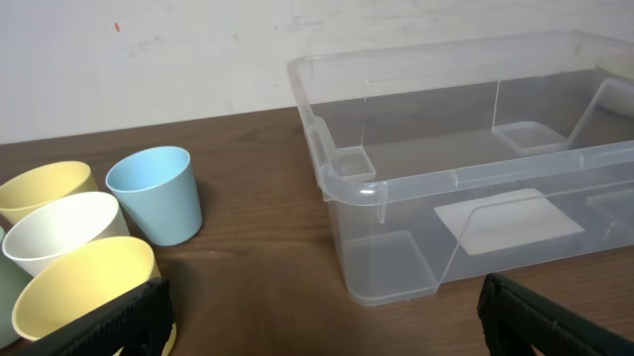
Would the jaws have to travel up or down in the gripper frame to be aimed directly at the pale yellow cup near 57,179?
Move the gripper down.
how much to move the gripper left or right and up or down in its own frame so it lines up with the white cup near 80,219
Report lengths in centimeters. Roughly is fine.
The alignment correction needed for the white cup near 80,219 in the gripper frame is 21 centimeters left and 8 centimeters down.
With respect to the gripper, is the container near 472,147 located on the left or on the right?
The answer is right.
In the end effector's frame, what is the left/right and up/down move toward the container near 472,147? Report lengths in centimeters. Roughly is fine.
It's 21 centimeters right and 9 centimeters down in the gripper's frame.
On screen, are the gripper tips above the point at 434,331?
Yes.
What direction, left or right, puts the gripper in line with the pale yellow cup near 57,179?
Hmm, left.
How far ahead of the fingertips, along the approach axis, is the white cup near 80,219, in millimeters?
167 millimeters.
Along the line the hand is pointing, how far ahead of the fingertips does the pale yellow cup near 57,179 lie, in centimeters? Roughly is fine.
22 centimeters ahead.
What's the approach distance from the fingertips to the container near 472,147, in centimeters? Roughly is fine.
Roughly 35 centimeters.
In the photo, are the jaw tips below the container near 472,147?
Yes.
